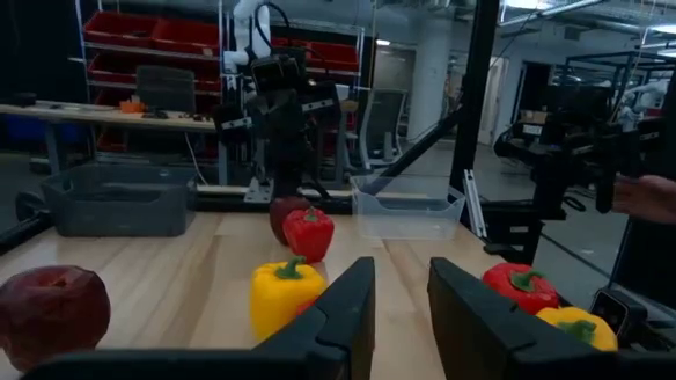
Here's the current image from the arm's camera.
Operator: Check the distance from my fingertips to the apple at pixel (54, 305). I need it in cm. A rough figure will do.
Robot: about 31 cm
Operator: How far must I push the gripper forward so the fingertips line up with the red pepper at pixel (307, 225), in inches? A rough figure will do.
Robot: about 15 in
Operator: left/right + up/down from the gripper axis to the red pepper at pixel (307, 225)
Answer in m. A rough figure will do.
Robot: left: 0.10 m, then down: 0.14 m
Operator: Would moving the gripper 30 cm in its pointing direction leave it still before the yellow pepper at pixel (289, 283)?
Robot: no
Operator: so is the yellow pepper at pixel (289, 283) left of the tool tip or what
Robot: yes
